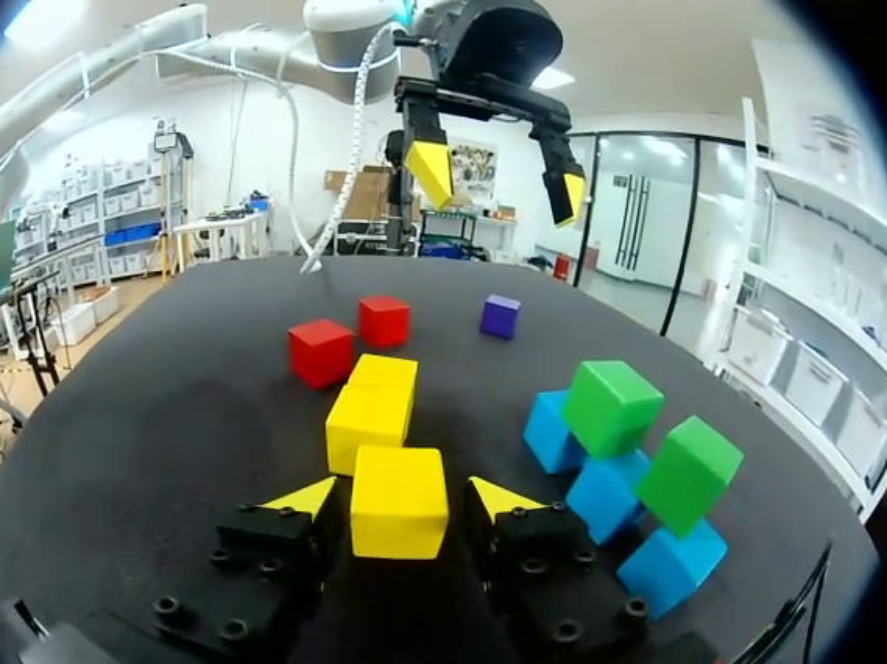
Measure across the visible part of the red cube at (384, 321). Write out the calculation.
True size ≈ 3.8 cm
Edges: (359, 321), (409, 321)
Apparent size = 409 - 359 = 50 px
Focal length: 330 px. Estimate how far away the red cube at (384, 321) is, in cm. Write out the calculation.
Distance = focal length · true size / apparent size = 330 · 3.8 / 50 = 25.1 cm
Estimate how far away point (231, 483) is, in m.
0.120
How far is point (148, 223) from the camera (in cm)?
280.0
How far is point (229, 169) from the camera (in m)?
3.068
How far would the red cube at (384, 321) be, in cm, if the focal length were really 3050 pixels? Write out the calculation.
Distance = focal length · true size / apparent size = 3050 · 3.8 / 50 = 231.8 cm
